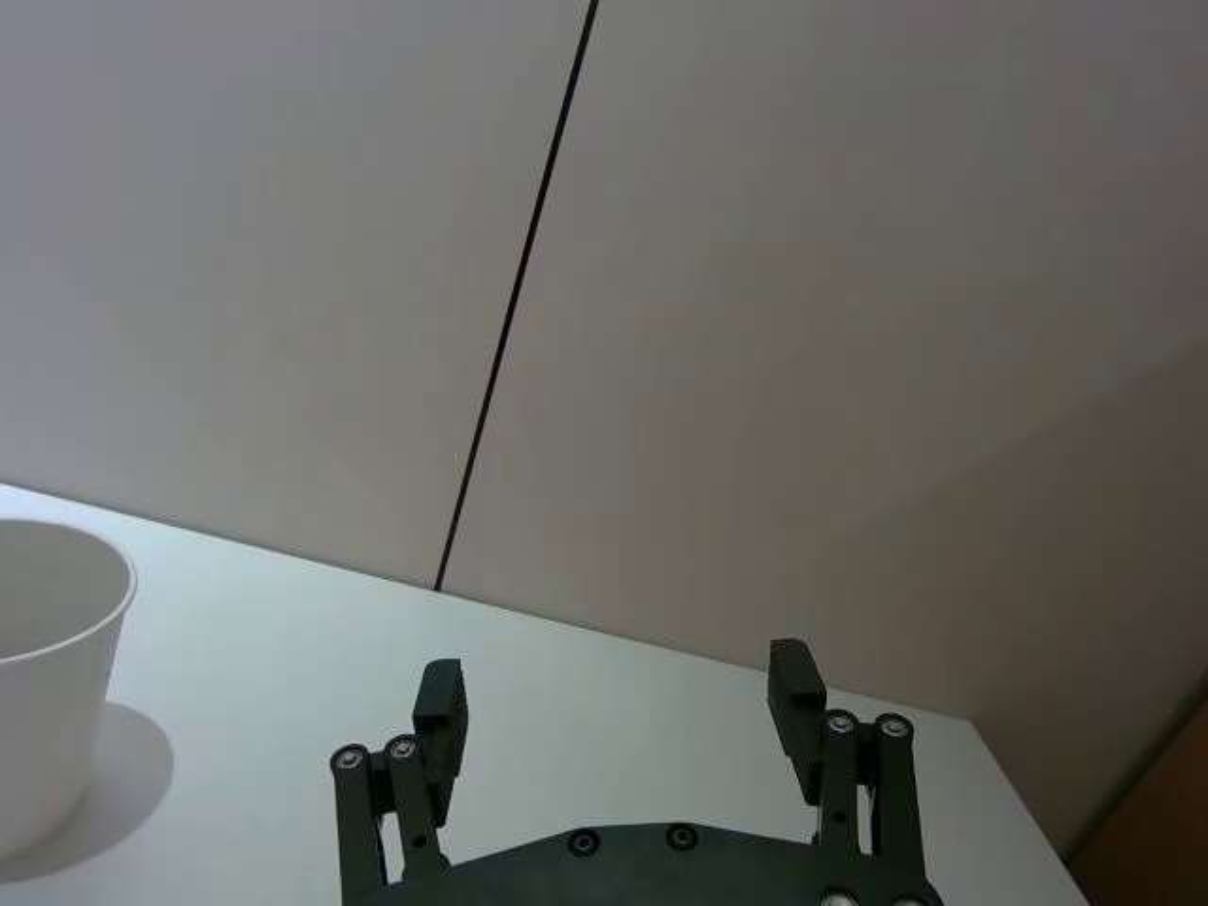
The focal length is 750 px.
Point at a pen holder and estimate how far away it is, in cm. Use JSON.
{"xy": [48, 689], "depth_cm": 25.0}
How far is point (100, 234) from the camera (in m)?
0.415
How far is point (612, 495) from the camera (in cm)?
47.5
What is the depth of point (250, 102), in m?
0.386
